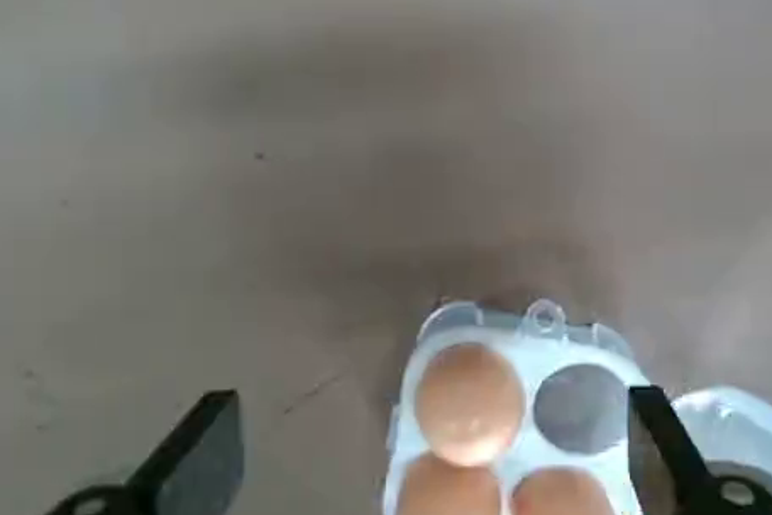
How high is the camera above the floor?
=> 268 mm.
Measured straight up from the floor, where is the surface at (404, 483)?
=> 38 mm.
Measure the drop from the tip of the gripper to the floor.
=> 126 mm.
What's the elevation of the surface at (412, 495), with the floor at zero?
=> 44 mm.
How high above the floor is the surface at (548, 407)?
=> 21 mm.
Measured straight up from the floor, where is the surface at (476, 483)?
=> 38 mm.
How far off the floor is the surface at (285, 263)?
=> 0 mm.
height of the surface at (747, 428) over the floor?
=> 38 mm.
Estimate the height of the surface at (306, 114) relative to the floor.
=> 0 mm.
